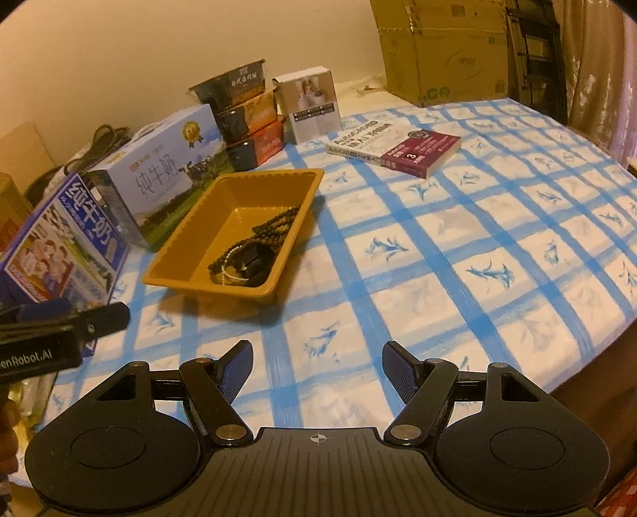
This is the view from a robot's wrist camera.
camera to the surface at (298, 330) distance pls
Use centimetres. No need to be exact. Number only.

35

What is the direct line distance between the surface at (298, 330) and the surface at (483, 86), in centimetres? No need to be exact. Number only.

105

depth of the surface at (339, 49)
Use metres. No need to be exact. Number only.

1.05

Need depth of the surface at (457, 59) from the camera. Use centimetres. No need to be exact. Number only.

70

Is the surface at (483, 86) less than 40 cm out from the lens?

No.

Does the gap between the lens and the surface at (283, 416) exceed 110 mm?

Yes.

